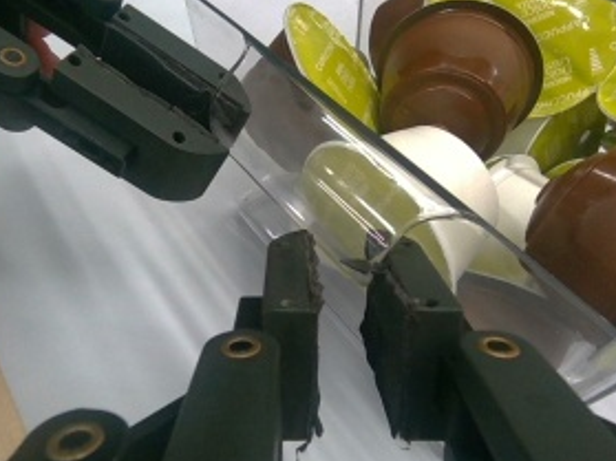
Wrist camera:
the point at (x=343, y=426) distance from lens: 16.2cm.
the box located at (x=603, y=342) depth value: 7.1cm.
depth of the point at (x=248, y=71): 10.4cm.
depth to the point at (x=314, y=51): 13.2cm.
farther target (the point at (x=455, y=133), the point at (x=411, y=453)): The point at (x=411, y=453).
the point at (x=162, y=393) z distance from camera: 16.9cm.
the point at (x=197, y=237) distance from viewpoint: 21.1cm.
distance the box located at (x=603, y=342) to the point at (x=343, y=426): 10.9cm.
